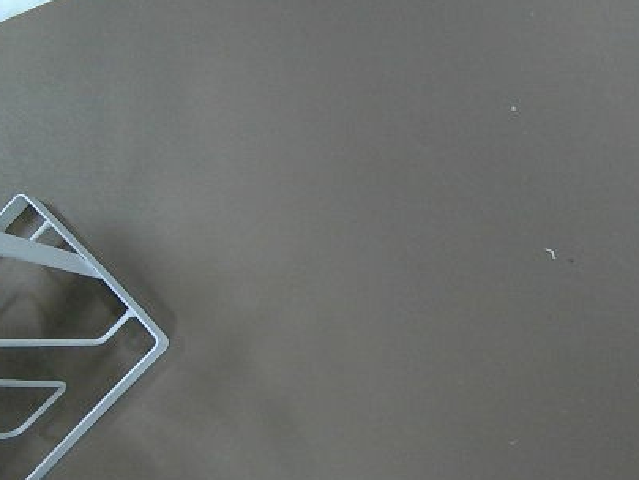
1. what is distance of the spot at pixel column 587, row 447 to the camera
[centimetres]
The depth is 37.6 cm.
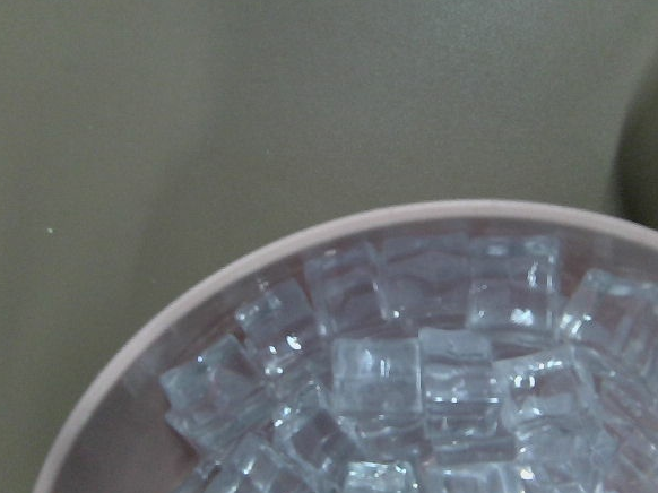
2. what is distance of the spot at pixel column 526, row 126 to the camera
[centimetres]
The depth is 19.8 cm.
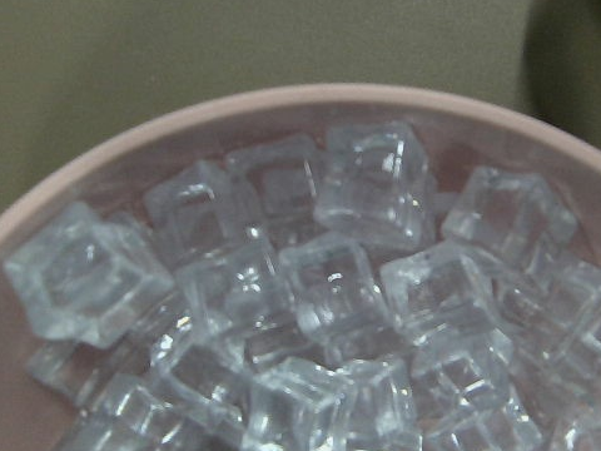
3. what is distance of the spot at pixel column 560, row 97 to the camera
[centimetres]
The depth is 20.4 cm.
